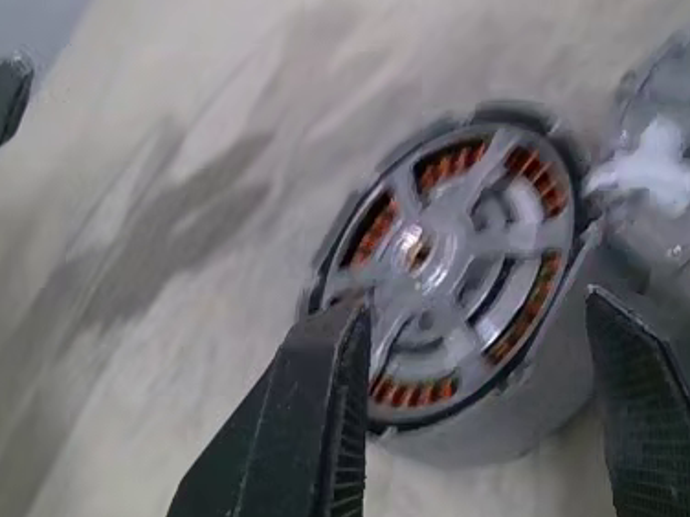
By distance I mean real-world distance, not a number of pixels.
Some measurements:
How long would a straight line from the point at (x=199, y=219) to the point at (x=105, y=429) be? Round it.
~10 centimetres
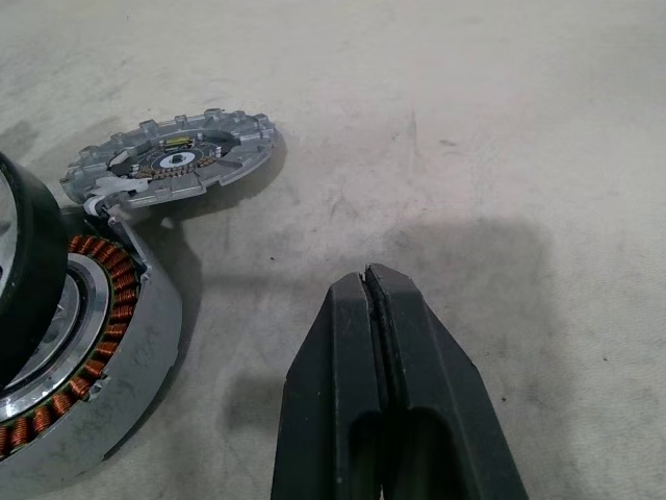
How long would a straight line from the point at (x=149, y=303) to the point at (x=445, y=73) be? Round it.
~17 centimetres
